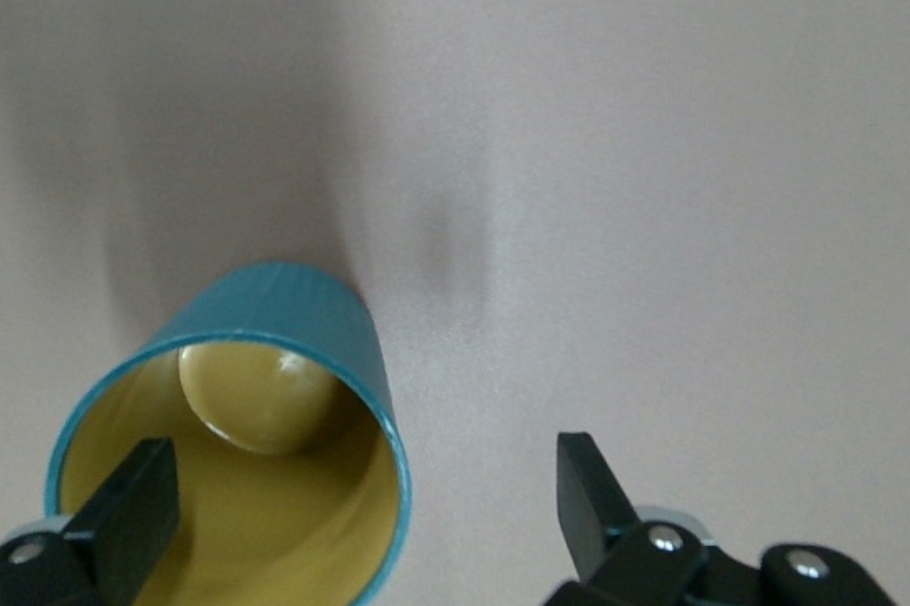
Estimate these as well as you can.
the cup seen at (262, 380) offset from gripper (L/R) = left: 4.1 centimetres
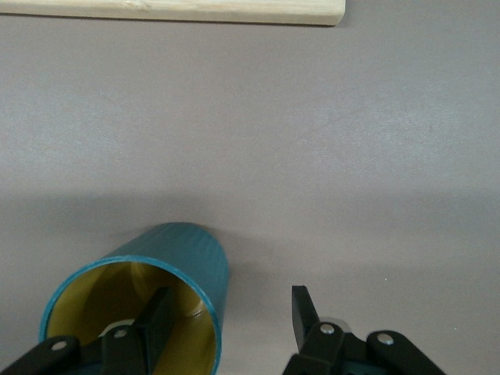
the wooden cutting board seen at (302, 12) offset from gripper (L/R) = right: 4.5 centimetres
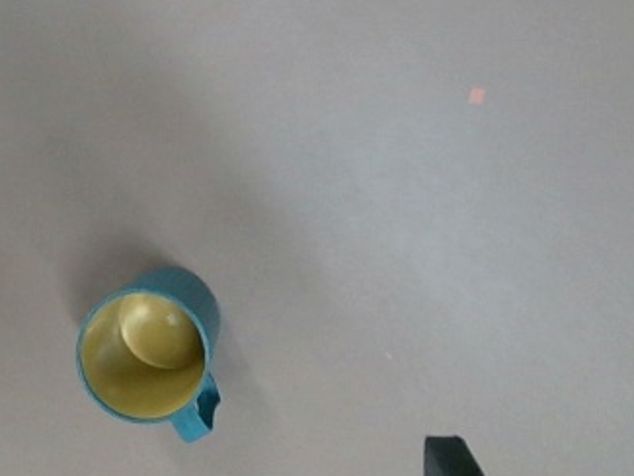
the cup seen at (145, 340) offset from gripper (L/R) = left: 6.2 centimetres
